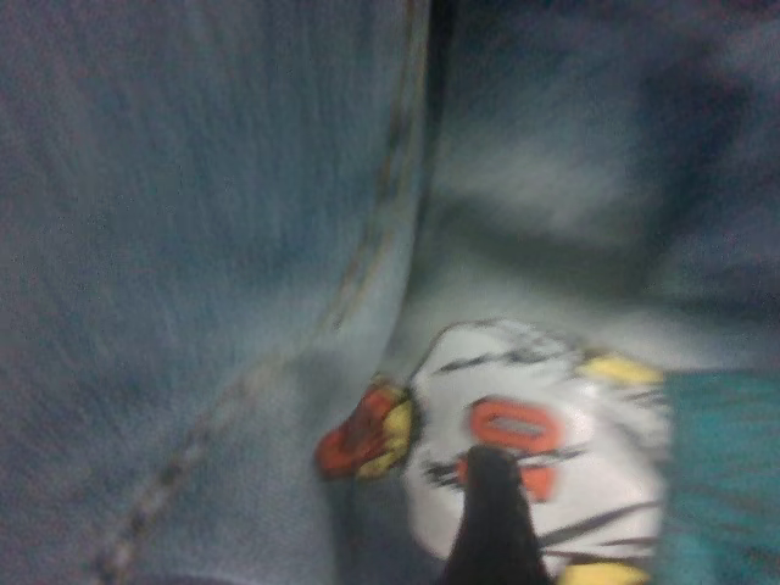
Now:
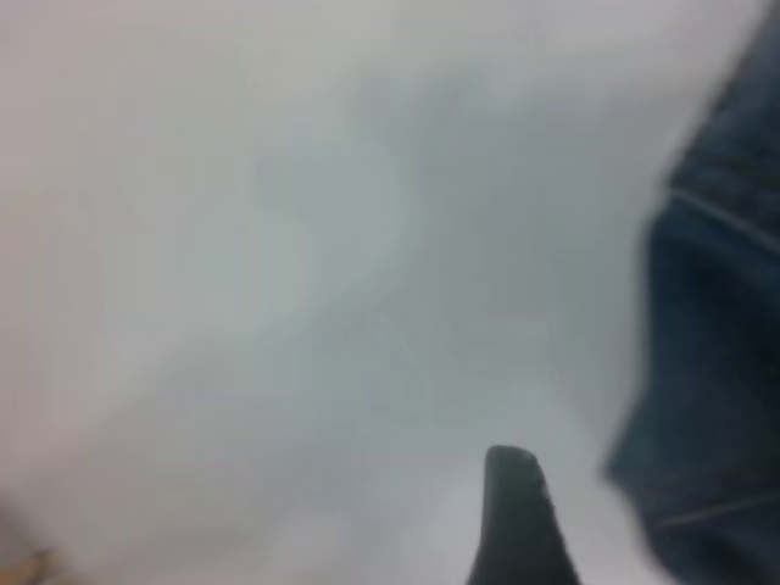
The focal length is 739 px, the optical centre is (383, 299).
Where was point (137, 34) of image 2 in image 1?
out of view
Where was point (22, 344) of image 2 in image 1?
out of view
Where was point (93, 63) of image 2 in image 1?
out of view
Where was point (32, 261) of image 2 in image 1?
out of view
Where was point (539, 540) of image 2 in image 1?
on the gripper
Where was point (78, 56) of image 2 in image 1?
out of view
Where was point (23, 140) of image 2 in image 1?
out of view
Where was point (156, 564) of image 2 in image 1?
out of view
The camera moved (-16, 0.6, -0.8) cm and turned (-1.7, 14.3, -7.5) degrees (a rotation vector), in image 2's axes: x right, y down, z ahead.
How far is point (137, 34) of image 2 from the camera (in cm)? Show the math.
Match in image 1: out of view, so can't triangulate
Depth ≈ 29.6 cm
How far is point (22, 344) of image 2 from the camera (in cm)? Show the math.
Match in image 1: out of view, so can't triangulate
Depth ≈ 34.2 cm
